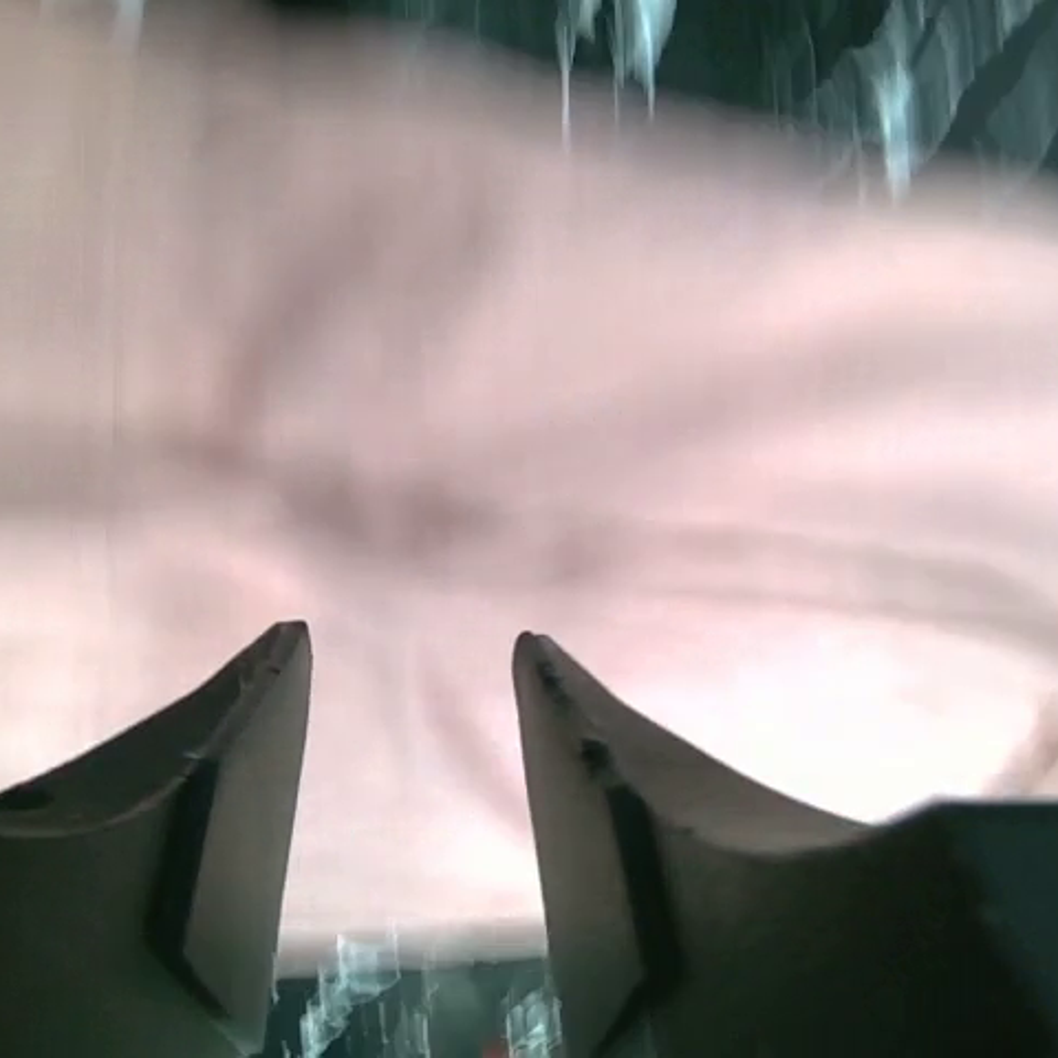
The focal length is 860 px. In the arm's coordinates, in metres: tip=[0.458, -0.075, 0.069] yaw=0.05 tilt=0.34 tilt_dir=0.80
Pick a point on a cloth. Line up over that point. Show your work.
Cloth: pixel (417, 375)
Where the gripper would land: (358, 489)
Error right in the image ≈ 0.013 m
Error up in the image ≈ 0.025 m
Image right, in the arm's axes = (cos(yaw), sin(yaw)) = (cos(0.05), sin(0.05)) = (0.999, 0.050)
Image up, in the arm's axes = (-sin(yaw), cos(yaw)) = (-0.050, 0.999)
Move = error right × image right + error up × image up = 0.013 × (0.999, 0.050) + 0.025 × (-0.050, 0.999) = (0.012, 0.026) m
New position = tip + move = (0.458, -0.075) + (0.012, 0.026) = (0.470, -0.049) m
Distance to move = √(0.012² + 0.026²) = 0.029 m
Lined up before the move (within 0.02 m)? 0.029 ≥ 0.02, so no
